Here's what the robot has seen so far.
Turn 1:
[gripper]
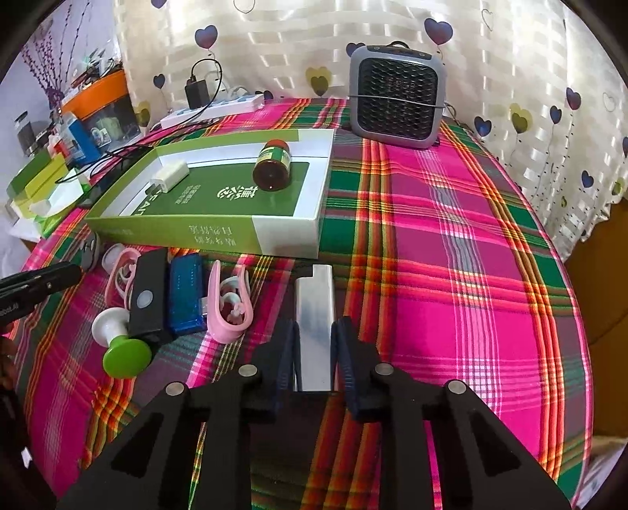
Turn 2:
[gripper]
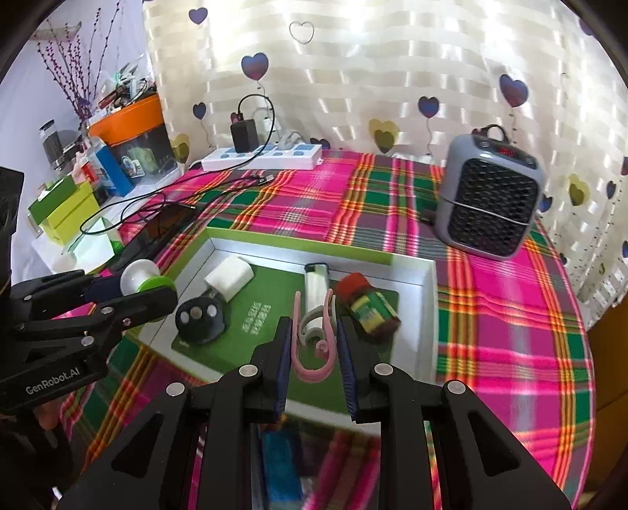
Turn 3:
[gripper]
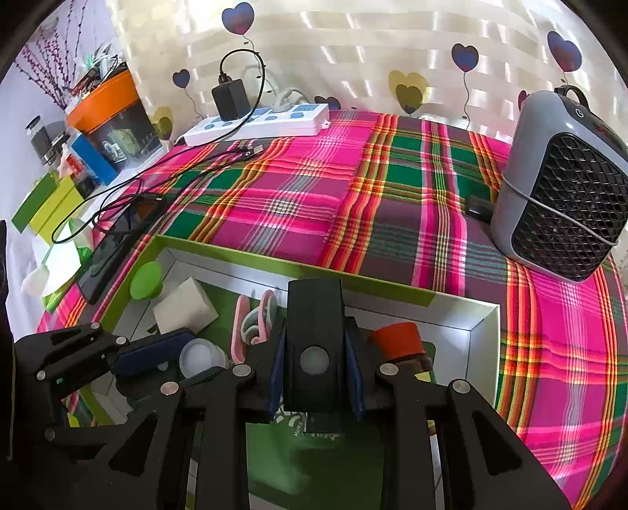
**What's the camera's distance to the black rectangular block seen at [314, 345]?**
The black rectangular block seen at [314, 345] sits about 10 cm away.

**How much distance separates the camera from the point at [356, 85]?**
Depth: 30 cm.

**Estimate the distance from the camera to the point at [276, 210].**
21 cm or so.

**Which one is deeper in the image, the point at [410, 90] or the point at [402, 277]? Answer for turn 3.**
The farther one is the point at [410, 90].

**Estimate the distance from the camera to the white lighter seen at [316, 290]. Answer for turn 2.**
Close to 21 cm.

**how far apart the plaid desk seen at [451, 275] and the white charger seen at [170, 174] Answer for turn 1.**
Around 28 cm.

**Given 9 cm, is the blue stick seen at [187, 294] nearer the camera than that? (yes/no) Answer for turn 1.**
no

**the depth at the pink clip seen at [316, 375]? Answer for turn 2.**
10 cm or so.

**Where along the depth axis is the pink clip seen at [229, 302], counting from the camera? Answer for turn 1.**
13 cm or so.

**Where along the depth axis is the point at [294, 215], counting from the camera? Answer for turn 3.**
I'd estimate 20 cm.

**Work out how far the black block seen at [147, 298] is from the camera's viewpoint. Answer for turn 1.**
Estimated at 12 cm.

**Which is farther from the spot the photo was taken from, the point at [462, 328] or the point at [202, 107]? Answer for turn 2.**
The point at [202, 107], by depth.

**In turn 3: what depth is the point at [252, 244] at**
About 19 cm.

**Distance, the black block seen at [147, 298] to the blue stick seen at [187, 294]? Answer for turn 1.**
Somewhere around 3 cm.

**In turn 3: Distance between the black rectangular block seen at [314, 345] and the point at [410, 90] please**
~37 cm

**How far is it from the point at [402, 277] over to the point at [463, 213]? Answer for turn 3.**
9 cm

